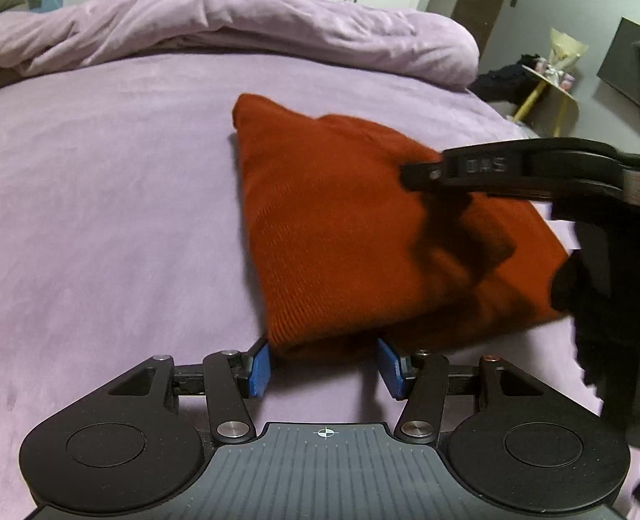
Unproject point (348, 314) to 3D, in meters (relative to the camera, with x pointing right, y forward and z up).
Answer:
(0.012, 0.133, -0.023)

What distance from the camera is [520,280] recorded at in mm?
208

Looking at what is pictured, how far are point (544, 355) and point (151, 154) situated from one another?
404mm

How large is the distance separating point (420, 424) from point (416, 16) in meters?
1.025

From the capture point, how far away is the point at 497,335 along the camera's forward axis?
18.9cm

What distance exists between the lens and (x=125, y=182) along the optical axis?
237mm

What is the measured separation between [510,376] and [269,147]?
0.197 m

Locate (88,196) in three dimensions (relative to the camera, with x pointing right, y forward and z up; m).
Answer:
(-0.207, 0.218, 0.058)

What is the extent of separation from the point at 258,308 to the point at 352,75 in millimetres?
583

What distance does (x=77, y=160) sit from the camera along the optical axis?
0.245 m

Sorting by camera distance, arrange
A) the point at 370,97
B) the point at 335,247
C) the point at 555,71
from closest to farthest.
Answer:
the point at 335,247 → the point at 370,97 → the point at 555,71

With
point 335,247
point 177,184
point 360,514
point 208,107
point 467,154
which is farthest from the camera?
point 208,107

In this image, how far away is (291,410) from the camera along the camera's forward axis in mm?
143

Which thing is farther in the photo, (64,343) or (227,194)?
(227,194)

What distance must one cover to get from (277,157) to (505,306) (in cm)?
18.6

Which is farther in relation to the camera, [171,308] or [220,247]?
[220,247]

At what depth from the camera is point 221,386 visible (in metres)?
0.080

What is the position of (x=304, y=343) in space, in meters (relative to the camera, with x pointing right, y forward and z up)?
(-0.007, 0.141, -0.038)

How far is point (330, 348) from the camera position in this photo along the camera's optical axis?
148 mm

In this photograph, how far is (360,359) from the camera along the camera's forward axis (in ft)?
0.550

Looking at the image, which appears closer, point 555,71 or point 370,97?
point 370,97

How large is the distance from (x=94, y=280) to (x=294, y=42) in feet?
2.203

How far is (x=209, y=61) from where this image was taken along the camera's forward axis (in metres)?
0.512
